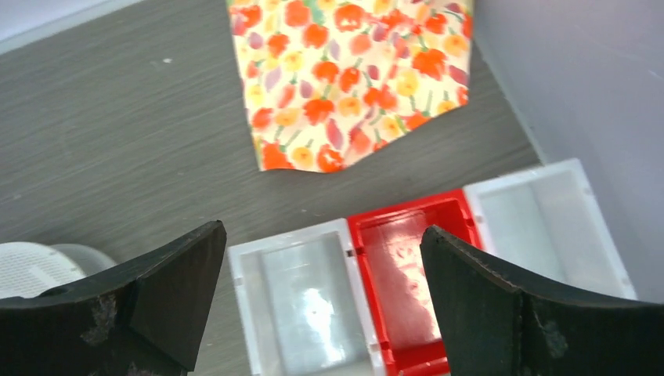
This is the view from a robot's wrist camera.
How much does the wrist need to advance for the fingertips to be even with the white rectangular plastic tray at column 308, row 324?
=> The gripper's remaining advance to be level with the white rectangular plastic tray at column 308, row 324 is 5.1 centimetres.
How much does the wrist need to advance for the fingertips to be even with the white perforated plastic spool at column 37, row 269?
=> The gripper's remaining advance to be level with the white perforated plastic spool at column 37, row 269 is 8.0 centimetres.
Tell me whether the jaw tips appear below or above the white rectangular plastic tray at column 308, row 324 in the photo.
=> In the photo, the jaw tips are above the white rectangular plastic tray at column 308, row 324.
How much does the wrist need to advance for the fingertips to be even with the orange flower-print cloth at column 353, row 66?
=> The gripper's remaining advance to be level with the orange flower-print cloth at column 353, row 66 is 31.4 centimetres.
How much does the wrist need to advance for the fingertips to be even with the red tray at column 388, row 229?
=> The gripper's remaining advance to be level with the red tray at column 388, row 229 is 14.4 centimetres.
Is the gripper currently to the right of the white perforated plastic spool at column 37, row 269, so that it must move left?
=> Yes
